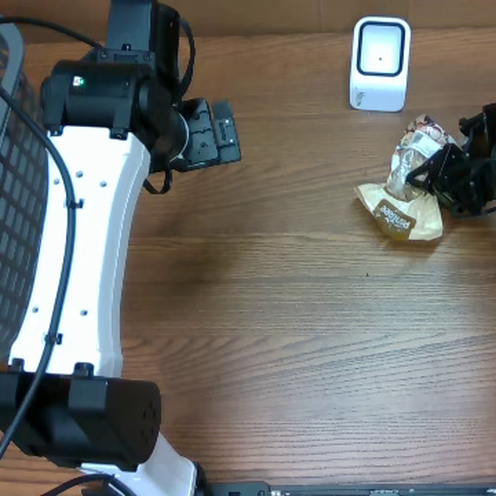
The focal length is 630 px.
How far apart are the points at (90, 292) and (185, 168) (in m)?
0.250
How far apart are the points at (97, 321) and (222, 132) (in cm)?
29.8
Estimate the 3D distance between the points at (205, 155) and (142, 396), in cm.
27.1
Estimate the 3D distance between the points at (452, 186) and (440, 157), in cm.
5.0
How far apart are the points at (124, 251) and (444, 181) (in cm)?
50.3
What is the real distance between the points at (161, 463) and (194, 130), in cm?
33.1
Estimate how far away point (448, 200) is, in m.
0.893
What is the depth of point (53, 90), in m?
0.466
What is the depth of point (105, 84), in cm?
46.5
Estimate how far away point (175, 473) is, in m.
0.644
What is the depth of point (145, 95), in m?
0.474
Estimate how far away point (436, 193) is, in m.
0.886
